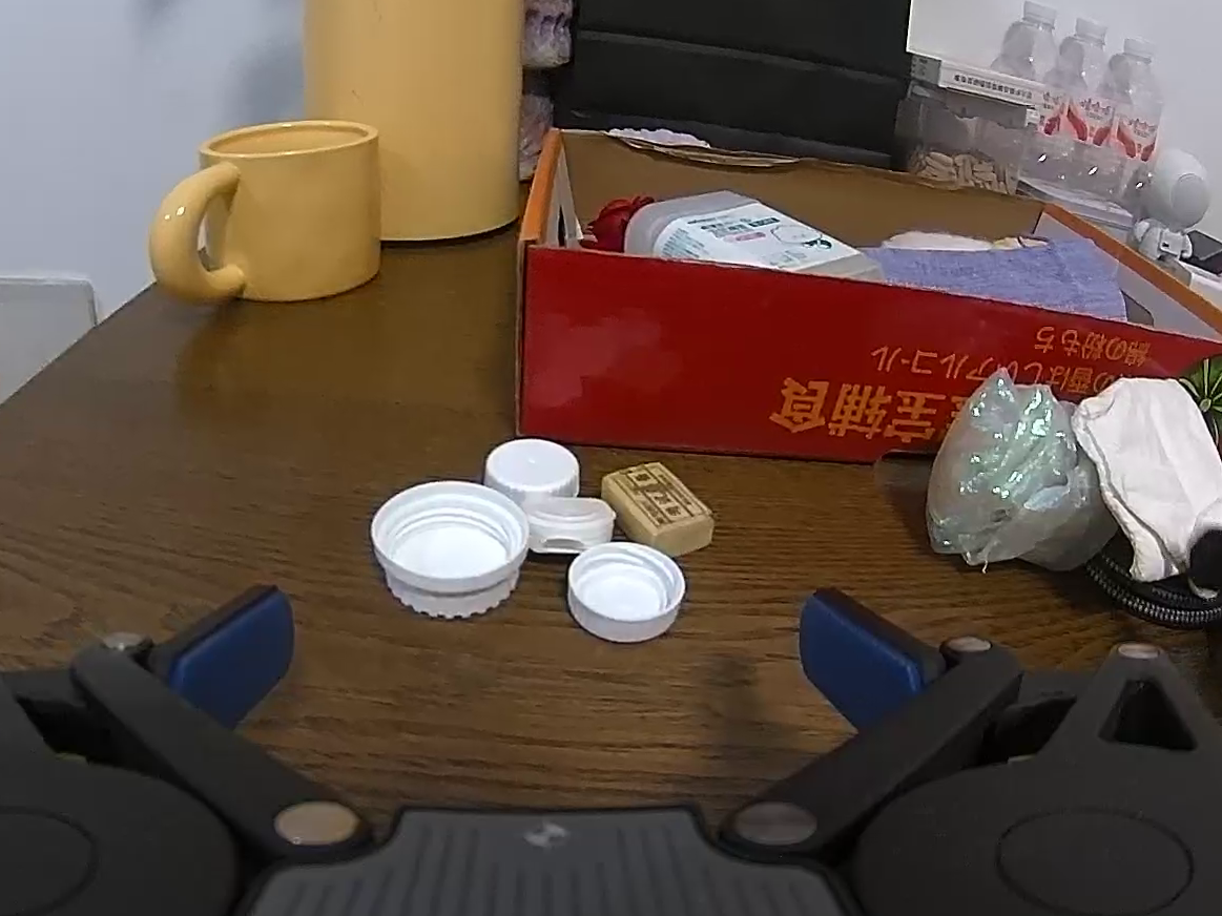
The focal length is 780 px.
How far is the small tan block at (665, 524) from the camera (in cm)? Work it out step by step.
True span ~ 3.5 cm
Edge pixels: (613, 472), (694, 553)
Span in pixels = sqrt((694 - 613)**2 + (553 - 472)**2) = 115 px
Distance = focal length * true span / span in pixels = 780 * 3.5 / 115 = 23.7 cm
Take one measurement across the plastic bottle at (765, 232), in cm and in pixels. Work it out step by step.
True span ~ 7.9 cm
Edge pixels: (632, 218), (839, 240)
Span in pixels = sqrt((839 - 632)**2 + (240 - 218)**2) = 208 px
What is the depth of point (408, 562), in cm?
19.0
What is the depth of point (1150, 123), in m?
0.544
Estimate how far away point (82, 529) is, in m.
0.212
